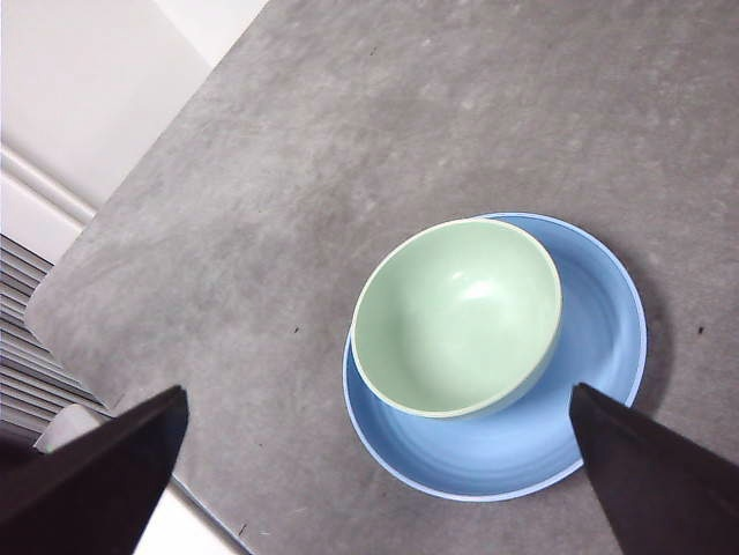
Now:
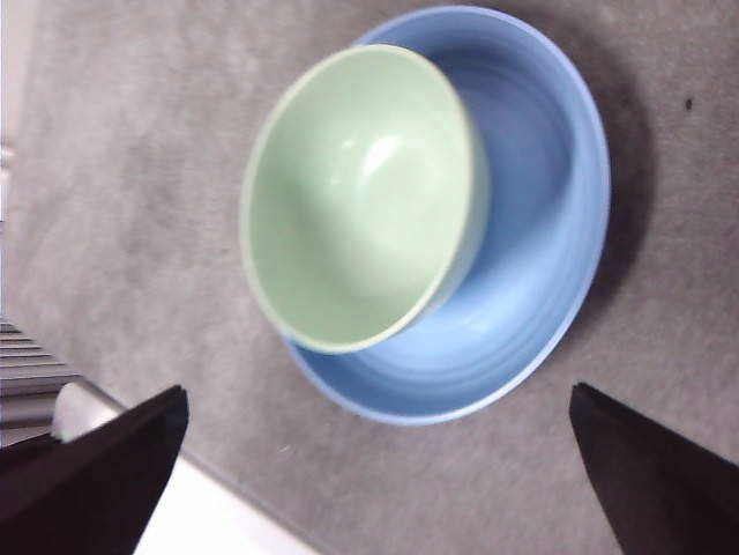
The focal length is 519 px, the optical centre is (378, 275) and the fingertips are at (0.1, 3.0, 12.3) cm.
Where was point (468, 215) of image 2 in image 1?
[545, 351]
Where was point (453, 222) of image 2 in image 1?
[530, 354]
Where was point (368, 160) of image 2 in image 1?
[466, 292]
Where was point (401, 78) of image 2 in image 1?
[513, 247]
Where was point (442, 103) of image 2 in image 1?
[539, 273]
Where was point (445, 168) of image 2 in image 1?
[523, 318]
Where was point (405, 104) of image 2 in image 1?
[508, 266]
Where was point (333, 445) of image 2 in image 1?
[351, 516]
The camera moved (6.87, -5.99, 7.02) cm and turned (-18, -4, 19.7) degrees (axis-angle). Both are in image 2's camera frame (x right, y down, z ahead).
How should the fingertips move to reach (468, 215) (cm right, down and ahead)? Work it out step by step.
Match in image 1: (545, 351)
Lens distortion: small
Without the rotation = (545, 351) rotated by (18, 4, -19.7) degrees = (578, 119)
Disparity in x = 578 - 468 = 110 px
Pixels from centre = 578 - 378 = 200 px
Depth = (focal length × move right - pixels from centre × move ahead) / disparity = (519 × 6.87 - 200 × 7.02) / 110 = (3565.53 - 1404) / 110 = 2161.53 / 110 = 19.7 cm
Right of the camera = (x - centre x) × depth / focal length = (468 - 378) × 19.7 / 519 = 3.4 cm
Down from the camera = (y - centre y) × depth / focal length = (215 - 275) × 19.7 / 519 = -2.3 cm
Offset = (right, down, depth) - fingertips = (3.4, -2.3, 19.7) - (0.1, 3.0, 12.3) = (3.3, -5.3, 7.4) cm
Would closing now pinch that exact spot? no
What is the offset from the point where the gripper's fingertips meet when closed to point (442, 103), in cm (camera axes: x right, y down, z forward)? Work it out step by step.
Match in image 1: (539, 273)
Lens distortion: small
Without the rotation = (539, 273) rotated by (18, 4, -19.7) degrees = (551, 37)
Disparity in x = 551 - 442 = 109 px
Pixels from centre = 551 - 378 = 173 px
Depth = (focal length × move right - pixels from centre × move ahead) / disparity = (519 × 6.87 - 173 × 7.02) / 109 = (3565.53 - 1214.46) / 109 = 2351.07 / 109 = 21.6 cm
Right of the camera = (x - centre x) × depth / focal length = (442 - 378) × 21.6 / 519 = 2.7 cm
Down from the camera = (y - centre y) × depth / focal length = (103 - 275) × 21.6 / 519 = -7.2 cm
Offset = (right, down, depth) - fingertips = (2.7, -7.2, 21.6) - (0.1, 3.0, 12.3) = (2.6, -10.2, 9.3) cm
Would closing now pinch that exact spot? no
